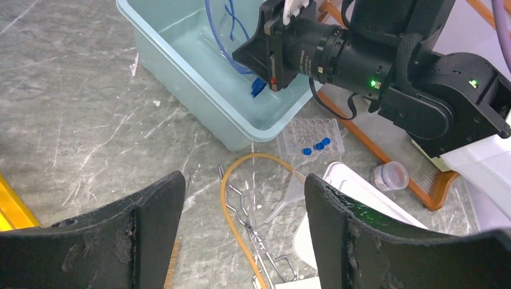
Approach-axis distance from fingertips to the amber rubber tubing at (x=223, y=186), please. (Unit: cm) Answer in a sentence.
The remaining forward travel before the fingers are even with the amber rubber tubing at (x=223, y=186) is 14.7 centimeters.

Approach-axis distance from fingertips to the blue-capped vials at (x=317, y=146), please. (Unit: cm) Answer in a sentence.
The remaining forward travel before the fingers are even with the blue-capped vials at (x=317, y=146) is 20.8 centimeters.

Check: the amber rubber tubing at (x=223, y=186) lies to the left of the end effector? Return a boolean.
true

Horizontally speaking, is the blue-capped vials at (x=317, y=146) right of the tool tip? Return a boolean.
true

